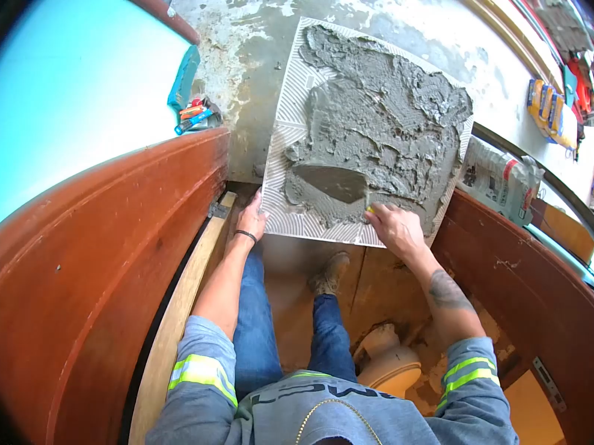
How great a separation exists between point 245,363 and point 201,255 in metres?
0.27

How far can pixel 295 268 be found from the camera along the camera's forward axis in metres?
1.20

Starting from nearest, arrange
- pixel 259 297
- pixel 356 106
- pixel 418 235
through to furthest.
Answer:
pixel 418 235 < pixel 356 106 < pixel 259 297

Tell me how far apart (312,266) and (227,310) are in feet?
2.65

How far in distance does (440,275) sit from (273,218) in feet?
1.41

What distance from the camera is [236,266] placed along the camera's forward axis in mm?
449

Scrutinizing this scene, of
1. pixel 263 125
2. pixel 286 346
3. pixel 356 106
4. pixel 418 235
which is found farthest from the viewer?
pixel 286 346

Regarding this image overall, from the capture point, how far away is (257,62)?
68.1 cm

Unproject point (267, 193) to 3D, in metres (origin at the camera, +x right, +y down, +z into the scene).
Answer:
(-0.075, -0.075, 0.582)

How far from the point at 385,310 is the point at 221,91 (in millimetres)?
1540

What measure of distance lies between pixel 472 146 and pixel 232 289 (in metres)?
0.87

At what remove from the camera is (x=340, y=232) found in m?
0.66

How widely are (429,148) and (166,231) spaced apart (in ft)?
2.19

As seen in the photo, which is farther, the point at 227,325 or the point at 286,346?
the point at 286,346

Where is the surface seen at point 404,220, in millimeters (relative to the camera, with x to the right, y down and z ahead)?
(210, -5, 413)

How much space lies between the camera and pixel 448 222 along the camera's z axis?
65.8cm

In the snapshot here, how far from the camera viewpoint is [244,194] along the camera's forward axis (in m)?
0.98

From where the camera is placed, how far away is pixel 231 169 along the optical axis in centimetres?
84.7

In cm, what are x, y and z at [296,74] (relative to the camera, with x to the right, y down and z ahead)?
(-0.5, -35.0, 46.0)

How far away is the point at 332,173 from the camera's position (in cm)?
49.4

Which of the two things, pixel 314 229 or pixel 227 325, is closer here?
pixel 227 325

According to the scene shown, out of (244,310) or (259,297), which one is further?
(259,297)

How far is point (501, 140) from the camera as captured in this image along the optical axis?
538mm
